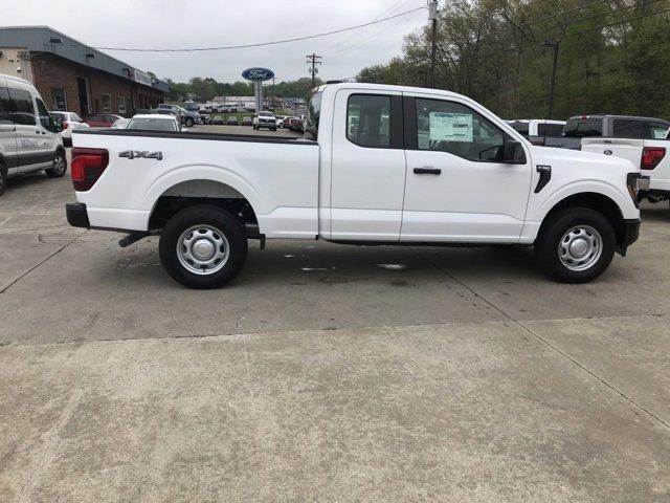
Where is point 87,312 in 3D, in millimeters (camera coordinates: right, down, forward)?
(-2242, 555, 5000)

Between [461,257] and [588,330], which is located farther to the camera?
[461,257]

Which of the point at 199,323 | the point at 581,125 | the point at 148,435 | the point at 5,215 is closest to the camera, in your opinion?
the point at 148,435

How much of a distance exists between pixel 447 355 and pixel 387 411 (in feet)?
3.29

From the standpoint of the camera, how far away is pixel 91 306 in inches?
203

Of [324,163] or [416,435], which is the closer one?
[416,435]

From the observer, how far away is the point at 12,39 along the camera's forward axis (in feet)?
100

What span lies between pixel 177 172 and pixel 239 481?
11.0 ft

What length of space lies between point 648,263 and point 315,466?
20.2 ft

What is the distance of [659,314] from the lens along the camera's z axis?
5.30 metres

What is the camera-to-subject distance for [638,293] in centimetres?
594

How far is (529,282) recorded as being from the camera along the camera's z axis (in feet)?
20.6

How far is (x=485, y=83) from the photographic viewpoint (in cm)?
5369

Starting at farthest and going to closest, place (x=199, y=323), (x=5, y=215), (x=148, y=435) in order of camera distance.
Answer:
(x=5, y=215) → (x=199, y=323) → (x=148, y=435)

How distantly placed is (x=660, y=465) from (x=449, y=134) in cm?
367

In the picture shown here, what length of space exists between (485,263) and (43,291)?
5116 millimetres

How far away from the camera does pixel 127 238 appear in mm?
5828

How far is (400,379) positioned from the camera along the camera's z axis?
385 centimetres

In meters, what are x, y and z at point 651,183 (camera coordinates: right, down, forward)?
(5.77, -1.23, 10.05)

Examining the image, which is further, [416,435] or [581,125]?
[581,125]

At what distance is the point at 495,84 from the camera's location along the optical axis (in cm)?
5178

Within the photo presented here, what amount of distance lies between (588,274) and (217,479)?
4.90m

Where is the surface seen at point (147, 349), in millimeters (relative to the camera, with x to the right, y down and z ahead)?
(-1443, 751, 4238)
